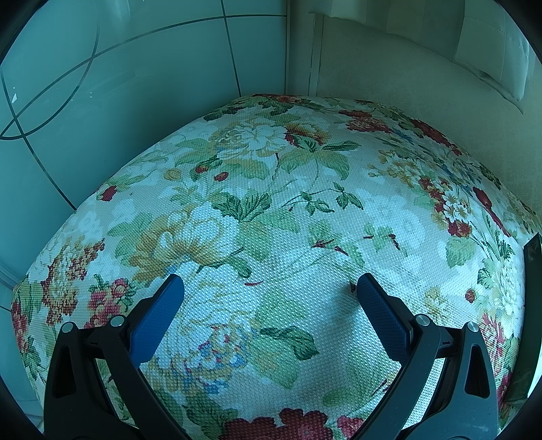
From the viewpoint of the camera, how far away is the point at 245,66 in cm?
31.7

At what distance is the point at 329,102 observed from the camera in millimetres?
288

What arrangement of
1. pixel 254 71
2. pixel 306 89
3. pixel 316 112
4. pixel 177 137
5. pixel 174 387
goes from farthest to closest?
pixel 306 89, pixel 254 71, pixel 316 112, pixel 177 137, pixel 174 387

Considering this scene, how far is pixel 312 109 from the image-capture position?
0.812ft

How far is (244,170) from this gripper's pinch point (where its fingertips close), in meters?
0.087

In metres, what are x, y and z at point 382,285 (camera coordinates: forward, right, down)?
(0.110, 0.068, 0.040)

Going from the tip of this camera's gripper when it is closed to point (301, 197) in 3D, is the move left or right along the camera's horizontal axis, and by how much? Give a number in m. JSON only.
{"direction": "right", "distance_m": 0.023}

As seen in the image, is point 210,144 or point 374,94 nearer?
point 210,144

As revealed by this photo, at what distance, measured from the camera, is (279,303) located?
0.349 ft

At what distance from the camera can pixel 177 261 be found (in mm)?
120

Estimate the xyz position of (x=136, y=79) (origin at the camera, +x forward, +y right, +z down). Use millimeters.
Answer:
(182, -174, -182)

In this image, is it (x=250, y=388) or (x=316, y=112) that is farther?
(x=316, y=112)

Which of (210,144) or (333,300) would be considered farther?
(210,144)

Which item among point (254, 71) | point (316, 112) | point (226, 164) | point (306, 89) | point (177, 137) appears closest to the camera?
point (226, 164)

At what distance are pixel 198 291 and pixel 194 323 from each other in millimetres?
19

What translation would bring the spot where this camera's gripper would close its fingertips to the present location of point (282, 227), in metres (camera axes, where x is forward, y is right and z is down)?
(0.004, 0.008, -0.030)

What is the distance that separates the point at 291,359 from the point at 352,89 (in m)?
0.513

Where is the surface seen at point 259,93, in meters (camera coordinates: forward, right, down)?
(0.392, -0.024, -0.274)

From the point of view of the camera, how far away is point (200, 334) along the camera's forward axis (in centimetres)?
9.5

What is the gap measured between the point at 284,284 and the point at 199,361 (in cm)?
6.5

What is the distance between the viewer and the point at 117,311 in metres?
0.097

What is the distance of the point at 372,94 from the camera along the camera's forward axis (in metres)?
0.364

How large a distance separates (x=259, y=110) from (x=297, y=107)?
5.1cm

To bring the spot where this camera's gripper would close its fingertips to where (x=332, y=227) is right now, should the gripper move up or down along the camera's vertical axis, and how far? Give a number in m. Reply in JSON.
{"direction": "up", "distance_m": 0.029}

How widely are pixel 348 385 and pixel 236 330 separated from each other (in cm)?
6.7

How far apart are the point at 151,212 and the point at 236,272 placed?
0.276 feet

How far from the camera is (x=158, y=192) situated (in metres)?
0.154
